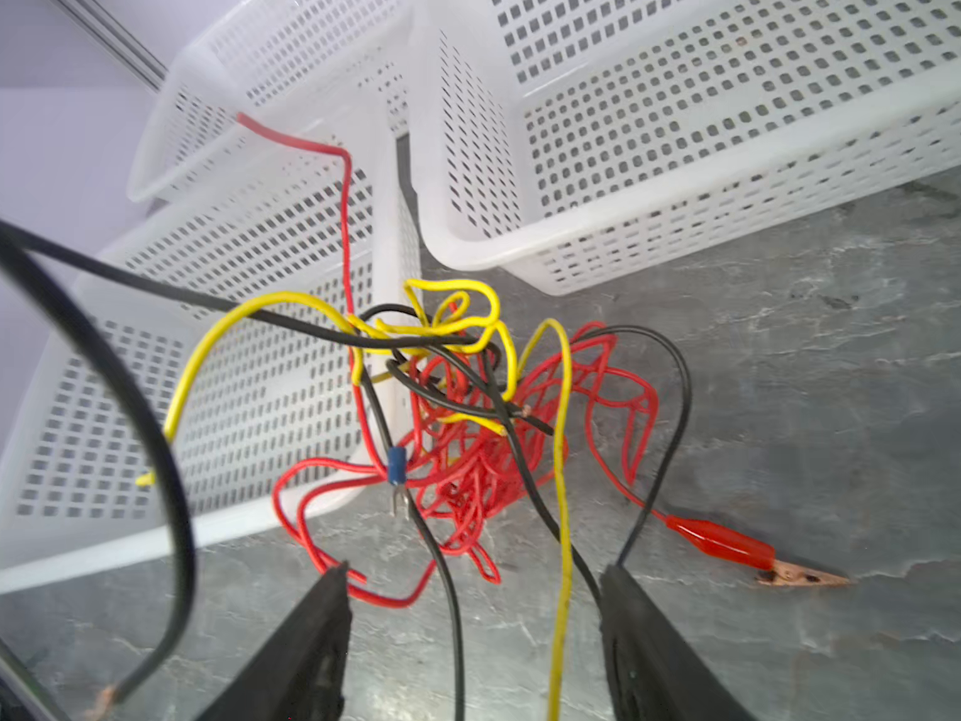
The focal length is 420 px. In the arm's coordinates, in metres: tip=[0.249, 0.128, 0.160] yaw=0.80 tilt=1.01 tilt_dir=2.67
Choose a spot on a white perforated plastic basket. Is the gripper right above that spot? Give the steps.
White perforated plastic basket: pixel (633, 122)
Where the gripper would land: (596, 583)
Gap right in the image: about 0.068 m
Gap up in the image: about 0.276 m
Image right, in the arm's axes = (cos(yaw), sin(yaw)) = (cos(0.80), sin(0.80)) = (0.697, 0.717)
Image up, in the arm's axes = (-sin(yaw), cos(yaw)) = (-0.717, 0.697)
Move = gap right * image right + gap up * image up = 0.068 * (0.697, 0.717) + 0.276 * (-0.717, 0.697) = (-0.150, 0.241) m
Goal = tip + move = (0.249, 0.128) + (-0.150, 0.241) = (0.099, 0.369) m
Length of the move = sqrt((-0.150)^2 + 0.241^2) = 0.284 m
Lined up (within 0.02 m)? 0.284 >= 0.02, so no
